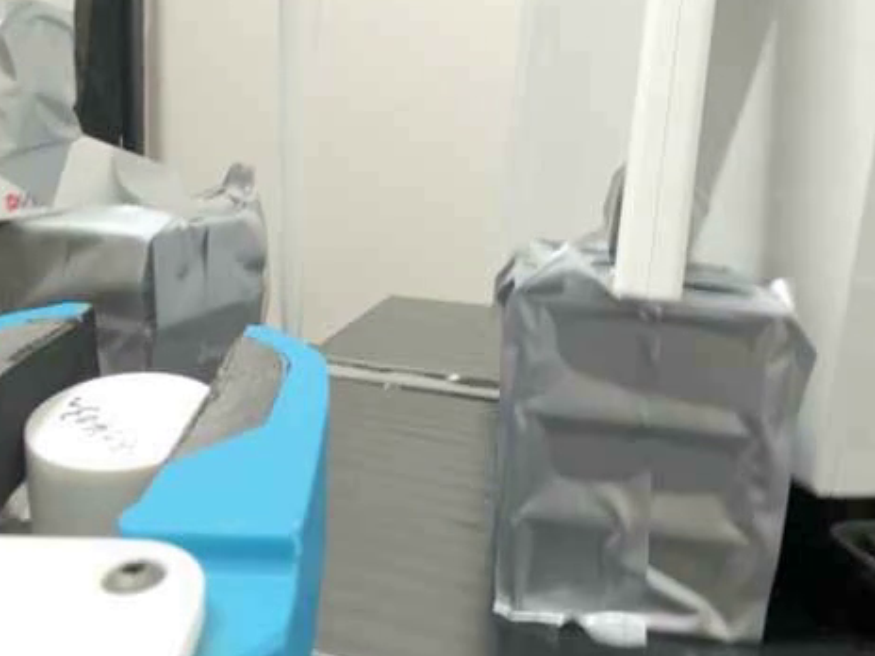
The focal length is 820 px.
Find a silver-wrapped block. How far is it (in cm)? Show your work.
Position in the image: (640, 485)
Opposite edges: (498, 425), (794, 429)
Apparent span = sqrt((794 - 498)^2 + (429 - 425)^2) = 296 px
True span: about 8.9 cm
Distance = focal length * true span / apparent span = 820 * 8.9 / 296 = 24.7 cm
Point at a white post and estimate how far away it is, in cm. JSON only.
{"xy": [670, 89], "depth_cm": 25.0}
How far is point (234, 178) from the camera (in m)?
0.469
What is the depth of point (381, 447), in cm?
41.1
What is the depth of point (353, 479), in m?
0.373
